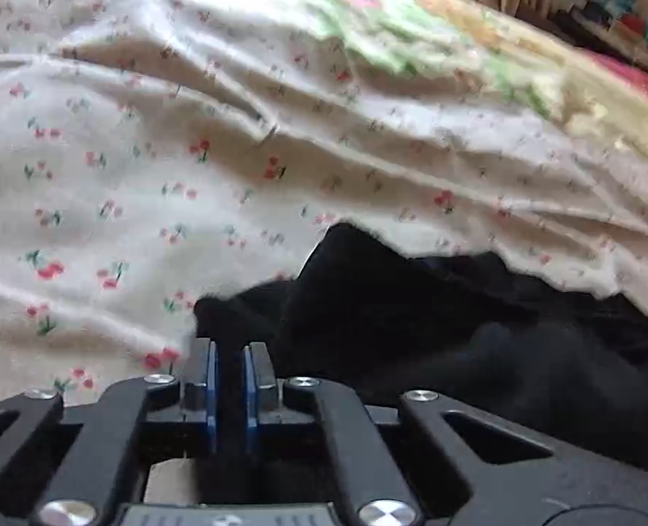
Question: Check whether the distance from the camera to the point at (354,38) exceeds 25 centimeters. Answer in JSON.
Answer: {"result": true}

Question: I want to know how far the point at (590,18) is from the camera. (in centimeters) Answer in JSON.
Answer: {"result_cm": 154.7}

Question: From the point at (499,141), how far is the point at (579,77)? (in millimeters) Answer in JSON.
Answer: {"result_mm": 444}

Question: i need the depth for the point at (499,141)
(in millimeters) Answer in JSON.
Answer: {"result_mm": 449}

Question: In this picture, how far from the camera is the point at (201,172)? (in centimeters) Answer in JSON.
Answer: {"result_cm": 29.2}

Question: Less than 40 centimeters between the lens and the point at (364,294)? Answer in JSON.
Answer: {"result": true}

